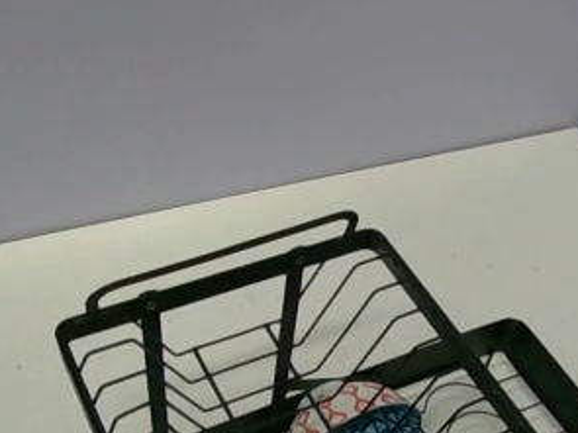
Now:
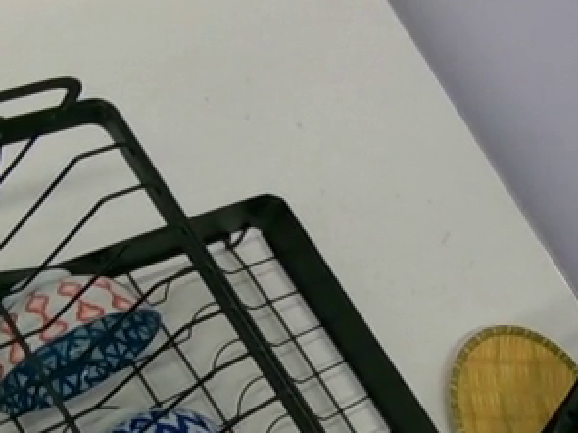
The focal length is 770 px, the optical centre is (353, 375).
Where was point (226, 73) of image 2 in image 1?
[470, 234]
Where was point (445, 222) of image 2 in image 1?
out of view
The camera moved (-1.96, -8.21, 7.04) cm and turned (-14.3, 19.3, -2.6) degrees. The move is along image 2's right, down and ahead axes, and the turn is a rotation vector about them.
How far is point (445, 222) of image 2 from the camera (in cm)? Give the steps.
In image 1: out of view, so can't triangulate
Depth by eye: about 78.7 cm
